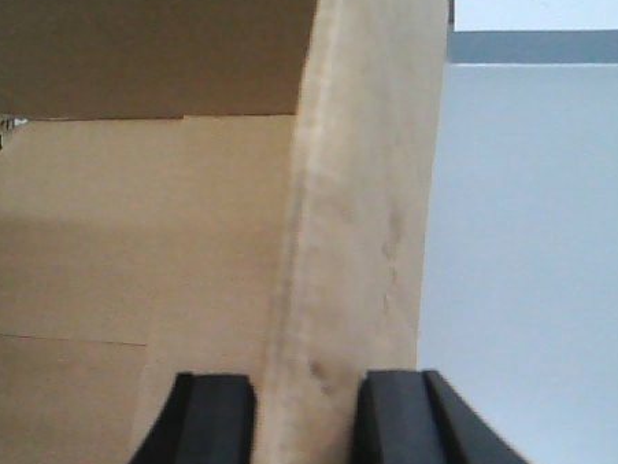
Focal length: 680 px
Point (359, 186) has a depth from the camera of 109 millimeters.
Point (230, 131) has a depth from the camera of 365 millimeters.
Point (165, 19) has a depth from the camera of 281 millimeters.
Point (315, 335) has a depth from the camera of 90 millimeters.
Point (43, 124) has a depth from the camera of 396 millimeters.
Point (300, 194) has a depth from the camera of 92 millimeters.
The distance from the camera to point (254, 279) is 339 millimeters.
